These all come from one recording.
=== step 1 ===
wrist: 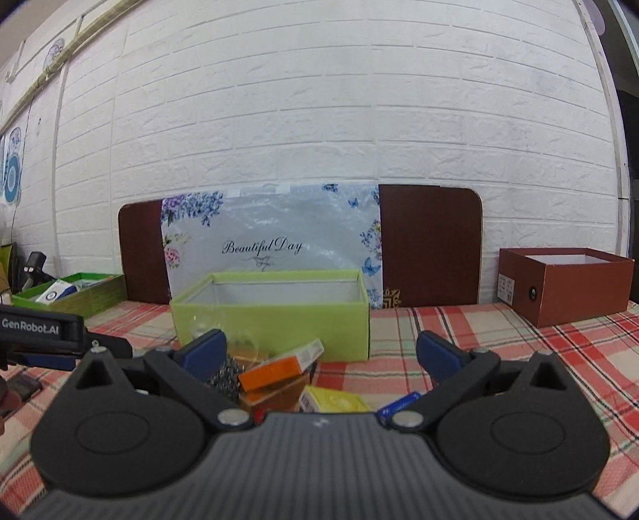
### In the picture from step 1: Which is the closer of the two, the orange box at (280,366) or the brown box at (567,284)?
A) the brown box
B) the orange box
B)

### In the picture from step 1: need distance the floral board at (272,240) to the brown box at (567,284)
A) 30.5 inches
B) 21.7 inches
B)

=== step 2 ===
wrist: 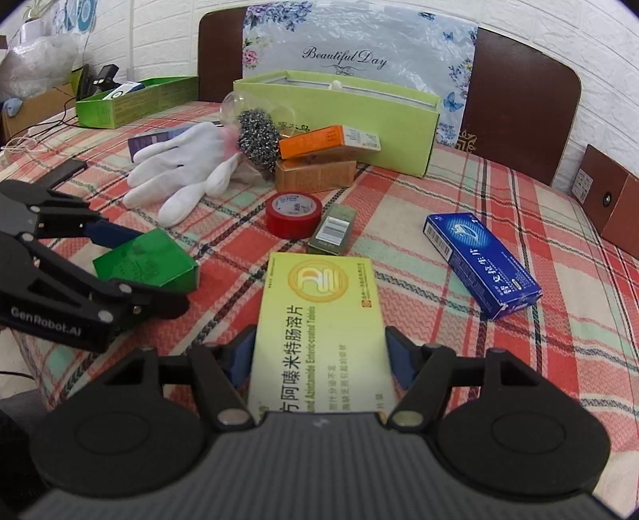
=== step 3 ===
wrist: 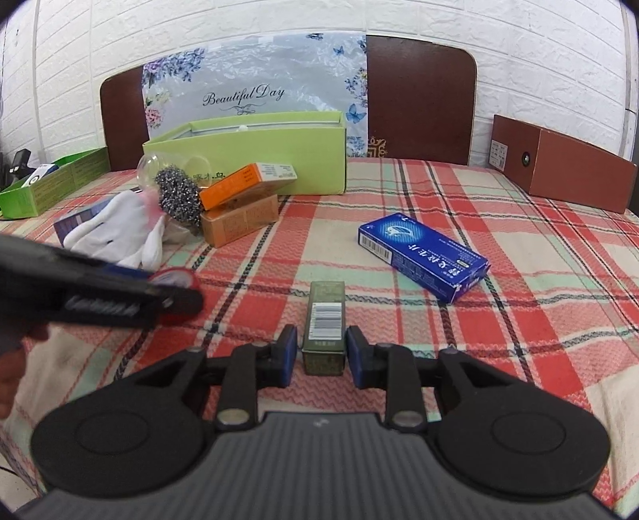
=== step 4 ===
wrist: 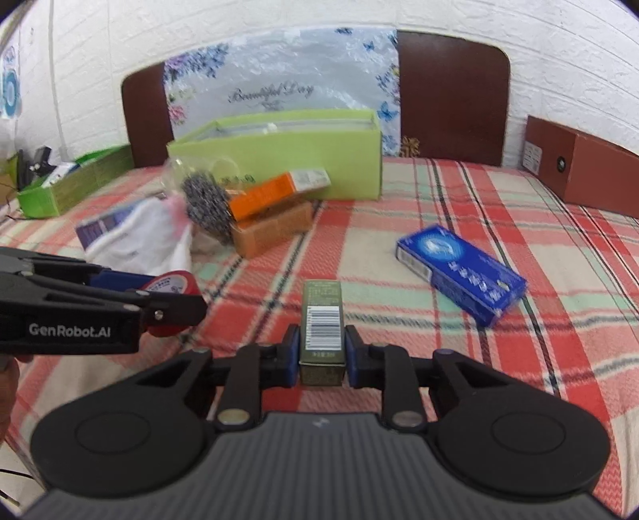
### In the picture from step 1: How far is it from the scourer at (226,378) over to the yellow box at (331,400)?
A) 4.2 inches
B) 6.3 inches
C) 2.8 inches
A)

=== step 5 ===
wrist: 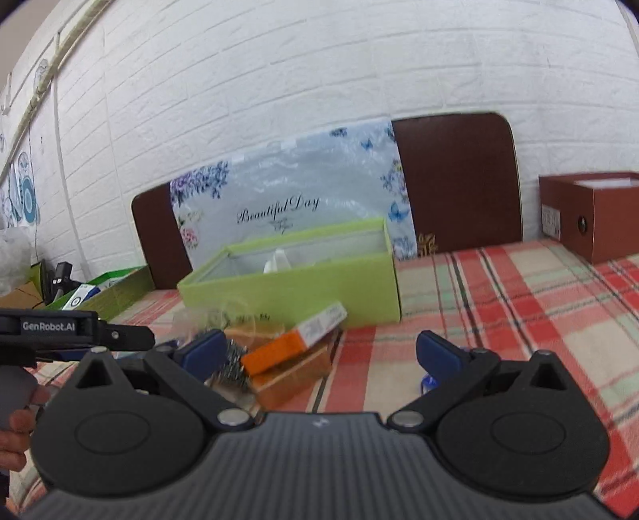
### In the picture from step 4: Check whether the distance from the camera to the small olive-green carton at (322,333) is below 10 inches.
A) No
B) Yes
B)

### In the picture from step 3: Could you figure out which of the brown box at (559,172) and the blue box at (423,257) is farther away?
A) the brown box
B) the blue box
A)

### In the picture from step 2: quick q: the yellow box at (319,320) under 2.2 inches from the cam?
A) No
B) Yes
A)

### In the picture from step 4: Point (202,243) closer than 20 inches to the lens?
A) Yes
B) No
A)

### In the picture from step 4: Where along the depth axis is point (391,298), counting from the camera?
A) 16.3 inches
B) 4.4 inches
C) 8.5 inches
C)

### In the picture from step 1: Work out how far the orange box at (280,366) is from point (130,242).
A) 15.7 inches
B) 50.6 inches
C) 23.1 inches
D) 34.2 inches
C)

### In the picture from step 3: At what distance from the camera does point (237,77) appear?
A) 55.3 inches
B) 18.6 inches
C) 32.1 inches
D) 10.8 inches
B)

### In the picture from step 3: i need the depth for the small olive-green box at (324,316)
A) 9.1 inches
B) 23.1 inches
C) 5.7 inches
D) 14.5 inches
C)

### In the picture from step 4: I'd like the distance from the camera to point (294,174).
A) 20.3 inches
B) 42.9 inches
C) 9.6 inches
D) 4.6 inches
C)

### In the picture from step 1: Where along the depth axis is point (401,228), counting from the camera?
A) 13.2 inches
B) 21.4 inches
B)

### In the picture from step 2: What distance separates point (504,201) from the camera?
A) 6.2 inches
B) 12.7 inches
B)

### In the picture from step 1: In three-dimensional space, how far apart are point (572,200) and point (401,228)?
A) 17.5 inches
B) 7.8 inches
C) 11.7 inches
A)

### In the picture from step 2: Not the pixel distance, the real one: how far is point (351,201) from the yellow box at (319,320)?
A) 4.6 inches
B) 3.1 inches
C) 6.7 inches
C)

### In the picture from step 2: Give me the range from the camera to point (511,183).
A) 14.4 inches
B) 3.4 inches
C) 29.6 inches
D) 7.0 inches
A)

